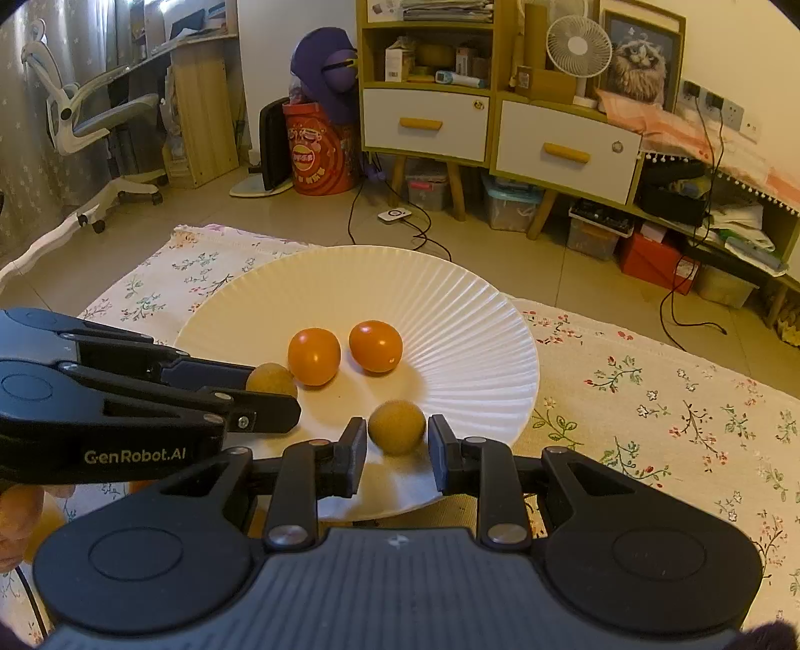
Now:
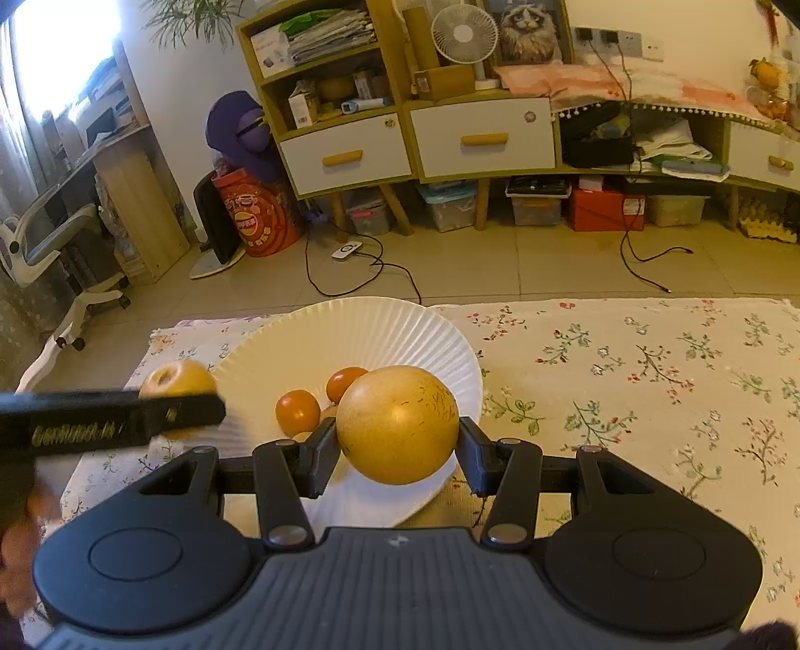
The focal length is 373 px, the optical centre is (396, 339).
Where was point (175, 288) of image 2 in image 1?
[211, 200]
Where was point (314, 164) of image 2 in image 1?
[390, 121]
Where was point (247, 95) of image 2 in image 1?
[345, 35]
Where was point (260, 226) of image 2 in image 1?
[315, 164]
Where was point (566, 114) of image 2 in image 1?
[653, 157]
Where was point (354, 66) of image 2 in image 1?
[460, 41]
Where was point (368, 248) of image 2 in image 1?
[416, 219]
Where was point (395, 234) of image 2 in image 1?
[447, 215]
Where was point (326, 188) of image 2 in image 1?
[394, 148]
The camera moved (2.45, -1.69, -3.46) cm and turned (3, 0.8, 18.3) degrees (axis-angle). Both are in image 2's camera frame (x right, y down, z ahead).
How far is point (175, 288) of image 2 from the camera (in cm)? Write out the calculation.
Match in image 1: (211, 200)
Lens distortion: too large to triangulate
Depth by eye ≈ 134.0 cm
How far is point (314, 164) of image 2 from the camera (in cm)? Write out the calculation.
Match in image 1: (390, 121)
Lens distortion: too large to triangulate
Depth by eye ≈ 96.9 cm
